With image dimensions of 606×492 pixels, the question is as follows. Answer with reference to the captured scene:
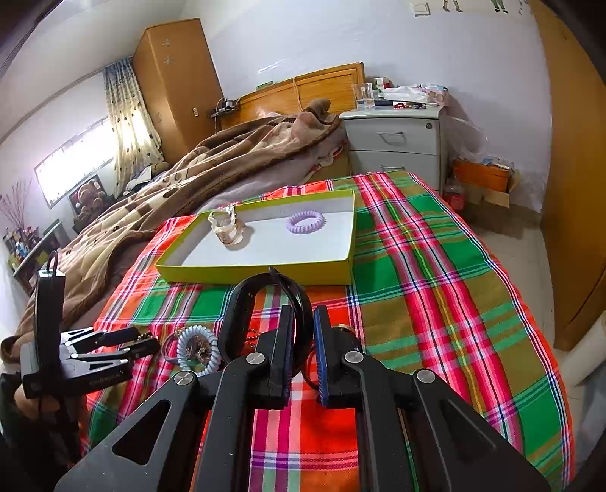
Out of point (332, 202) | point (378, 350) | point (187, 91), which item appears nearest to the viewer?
point (378, 350)

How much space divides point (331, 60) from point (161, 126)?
178.8 cm

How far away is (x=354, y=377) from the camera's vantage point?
7.1 cm

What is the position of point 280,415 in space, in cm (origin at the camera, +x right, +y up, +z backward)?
(-1.6, -11.9, -14.3)

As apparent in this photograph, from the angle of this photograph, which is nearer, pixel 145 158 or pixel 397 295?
pixel 397 295

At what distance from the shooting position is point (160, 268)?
0.293 metres

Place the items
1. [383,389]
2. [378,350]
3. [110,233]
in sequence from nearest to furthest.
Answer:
[383,389]
[378,350]
[110,233]

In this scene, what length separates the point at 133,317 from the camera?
0.865ft

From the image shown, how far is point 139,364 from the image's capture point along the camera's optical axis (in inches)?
7.84

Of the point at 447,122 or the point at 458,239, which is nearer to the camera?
the point at 458,239

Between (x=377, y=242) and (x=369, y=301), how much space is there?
0.089m

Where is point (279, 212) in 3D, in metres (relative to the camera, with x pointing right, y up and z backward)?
(-0.034, 0.065, -0.362)

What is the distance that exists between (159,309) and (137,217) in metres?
0.758

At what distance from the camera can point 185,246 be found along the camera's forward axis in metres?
0.359

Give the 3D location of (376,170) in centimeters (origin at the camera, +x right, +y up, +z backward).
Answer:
(30.8, 34.2, -87.9)

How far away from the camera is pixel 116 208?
48.47 inches

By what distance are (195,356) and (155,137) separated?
8.925ft

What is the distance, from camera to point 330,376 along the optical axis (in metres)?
0.071

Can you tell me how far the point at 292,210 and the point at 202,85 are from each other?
7.049ft

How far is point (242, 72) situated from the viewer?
1498 millimetres

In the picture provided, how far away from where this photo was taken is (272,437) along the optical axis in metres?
0.129

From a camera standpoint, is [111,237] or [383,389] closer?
[383,389]

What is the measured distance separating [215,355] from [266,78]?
6.292ft
